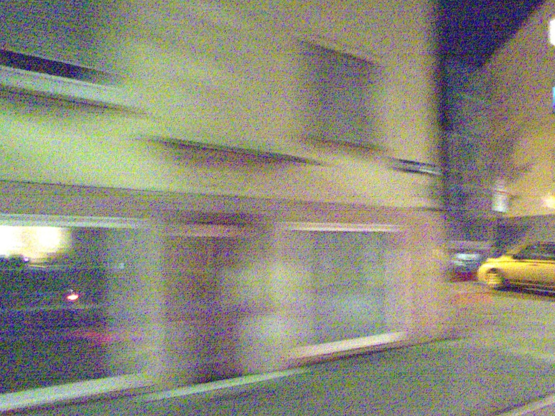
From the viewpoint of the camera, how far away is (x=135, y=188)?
557cm

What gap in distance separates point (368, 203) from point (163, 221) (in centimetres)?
288

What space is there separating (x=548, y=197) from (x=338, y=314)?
717 inches

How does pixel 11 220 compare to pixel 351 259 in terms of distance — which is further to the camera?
pixel 351 259

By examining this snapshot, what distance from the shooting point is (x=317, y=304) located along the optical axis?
6643mm

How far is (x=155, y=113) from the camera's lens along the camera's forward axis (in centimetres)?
577

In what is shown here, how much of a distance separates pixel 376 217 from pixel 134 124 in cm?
336

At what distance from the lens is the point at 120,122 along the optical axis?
220 inches

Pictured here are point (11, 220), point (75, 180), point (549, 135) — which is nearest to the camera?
point (11, 220)

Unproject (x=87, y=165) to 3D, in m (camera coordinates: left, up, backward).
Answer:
(1.80, 0.39, -5.40)

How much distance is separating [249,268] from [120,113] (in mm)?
2222

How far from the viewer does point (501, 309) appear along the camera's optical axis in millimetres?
10504

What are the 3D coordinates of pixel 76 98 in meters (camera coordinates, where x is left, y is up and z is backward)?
(1.86, 0.98, -5.34)

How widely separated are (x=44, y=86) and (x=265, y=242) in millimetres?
2660

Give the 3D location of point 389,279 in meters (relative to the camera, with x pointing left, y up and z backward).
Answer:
(-1.60, -0.98, -7.29)

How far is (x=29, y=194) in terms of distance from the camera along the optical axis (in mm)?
5078

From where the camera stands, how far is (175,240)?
5722 millimetres

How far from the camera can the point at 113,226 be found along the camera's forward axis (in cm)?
546

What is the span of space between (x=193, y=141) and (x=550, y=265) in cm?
1139

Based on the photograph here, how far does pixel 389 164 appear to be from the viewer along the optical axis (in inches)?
296

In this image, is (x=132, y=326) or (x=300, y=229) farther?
(x=300, y=229)

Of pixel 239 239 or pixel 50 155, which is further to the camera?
pixel 239 239

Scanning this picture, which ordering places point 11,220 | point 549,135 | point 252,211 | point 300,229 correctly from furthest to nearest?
point 549,135 > point 300,229 > point 252,211 > point 11,220
